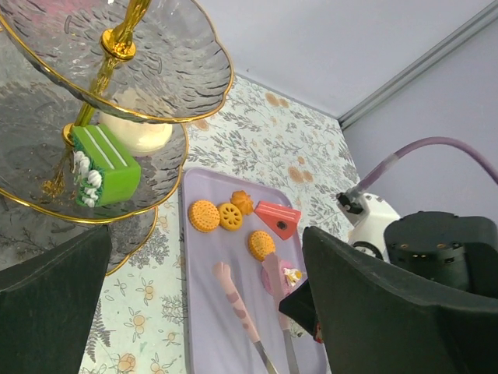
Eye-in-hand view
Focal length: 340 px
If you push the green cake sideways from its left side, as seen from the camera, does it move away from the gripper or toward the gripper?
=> Toward the gripper
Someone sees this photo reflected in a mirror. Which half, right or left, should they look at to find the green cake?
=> Right
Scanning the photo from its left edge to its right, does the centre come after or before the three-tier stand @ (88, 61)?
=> After
